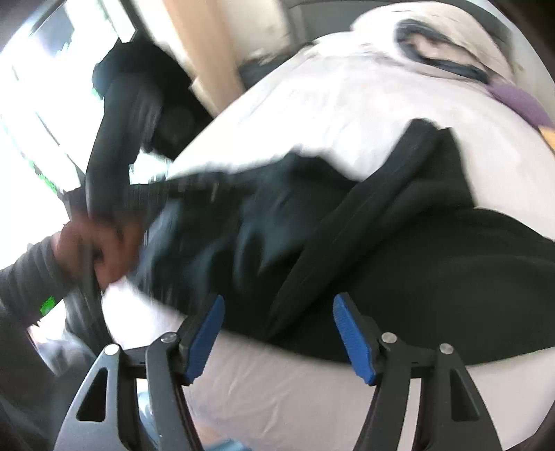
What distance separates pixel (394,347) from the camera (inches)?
2.6 in
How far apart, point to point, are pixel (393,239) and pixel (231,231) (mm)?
195 mm
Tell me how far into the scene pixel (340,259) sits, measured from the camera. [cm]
20.5 cm
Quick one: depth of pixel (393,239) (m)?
0.208 m
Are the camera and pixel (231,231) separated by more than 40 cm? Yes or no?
no
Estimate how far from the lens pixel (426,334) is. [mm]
153 mm
